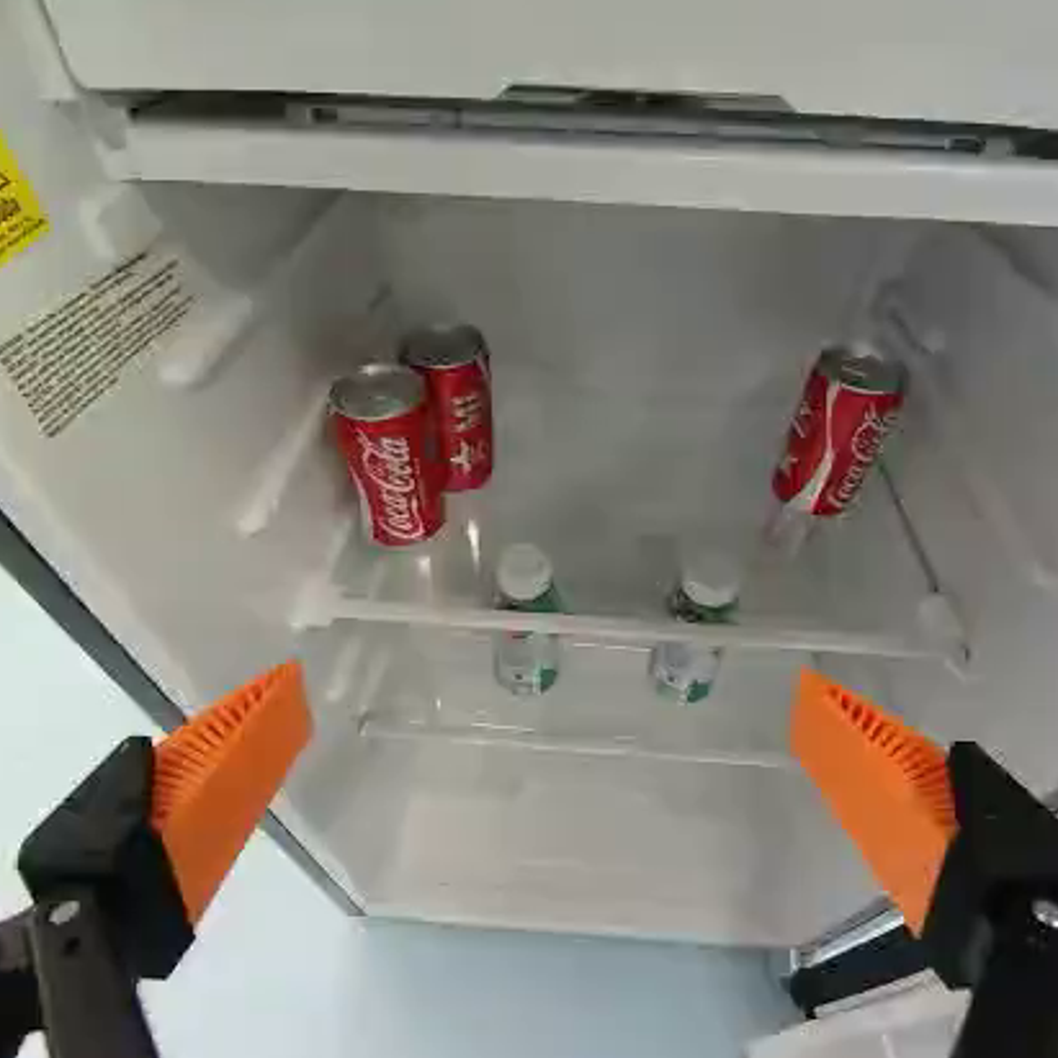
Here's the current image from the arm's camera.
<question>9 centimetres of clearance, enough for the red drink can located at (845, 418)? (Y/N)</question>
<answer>Y.</answer>
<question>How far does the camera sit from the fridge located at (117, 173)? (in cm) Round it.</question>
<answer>Approximately 20 centimetres.</answer>
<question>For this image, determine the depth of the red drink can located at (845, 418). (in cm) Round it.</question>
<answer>It's 37 centimetres away.</answer>
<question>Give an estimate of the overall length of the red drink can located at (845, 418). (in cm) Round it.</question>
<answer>Roughly 11 centimetres at its longest.</answer>
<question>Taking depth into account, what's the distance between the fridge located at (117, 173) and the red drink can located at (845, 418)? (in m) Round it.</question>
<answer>About 0.37 metres, straight-line.</answer>
